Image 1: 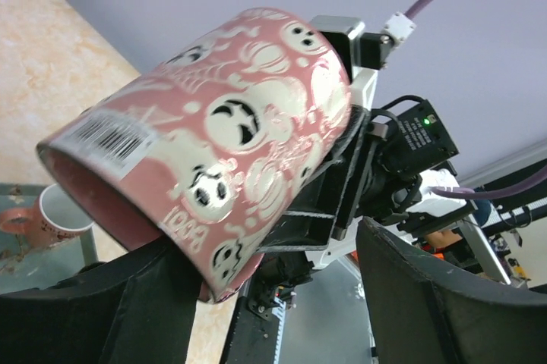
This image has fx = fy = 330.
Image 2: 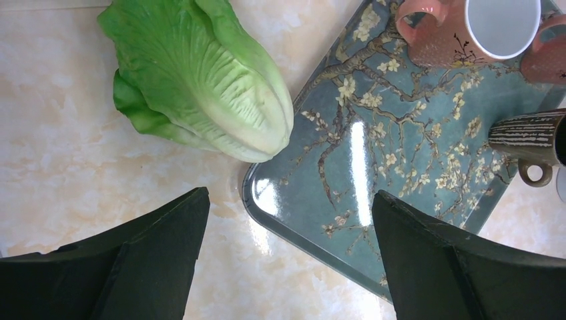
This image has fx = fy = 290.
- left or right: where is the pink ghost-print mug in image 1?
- left
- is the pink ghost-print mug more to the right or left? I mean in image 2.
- right
